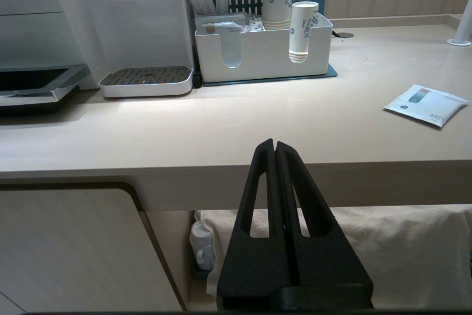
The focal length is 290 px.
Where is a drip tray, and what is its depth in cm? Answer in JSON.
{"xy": [164, 80], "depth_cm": 58.9}
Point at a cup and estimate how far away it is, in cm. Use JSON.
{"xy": [274, 13], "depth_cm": 60.4}
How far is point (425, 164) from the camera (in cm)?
40.4
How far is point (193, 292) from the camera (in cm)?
76.7
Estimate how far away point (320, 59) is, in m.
0.610
